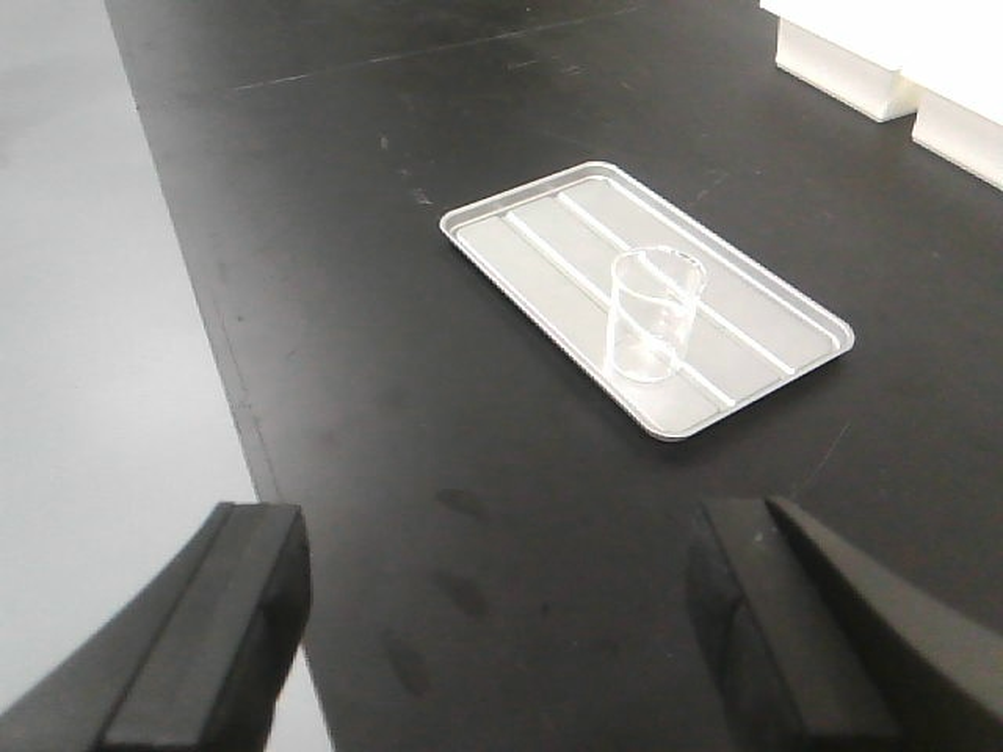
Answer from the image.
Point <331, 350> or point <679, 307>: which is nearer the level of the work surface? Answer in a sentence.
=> It's point <331, 350>.
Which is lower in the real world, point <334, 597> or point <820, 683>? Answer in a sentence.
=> It's point <334, 597>.
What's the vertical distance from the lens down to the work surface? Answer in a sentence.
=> The camera is at 0.304 meters.
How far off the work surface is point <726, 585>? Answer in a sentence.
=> Its height is 0.214 meters.
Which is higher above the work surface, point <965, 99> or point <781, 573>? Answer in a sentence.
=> It's point <781, 573>.
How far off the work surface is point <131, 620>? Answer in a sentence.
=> Its height is 0.221 meters.
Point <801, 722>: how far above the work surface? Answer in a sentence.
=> It's 0.223 meters up.
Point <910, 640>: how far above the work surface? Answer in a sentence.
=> Its height is 0.228 meters.
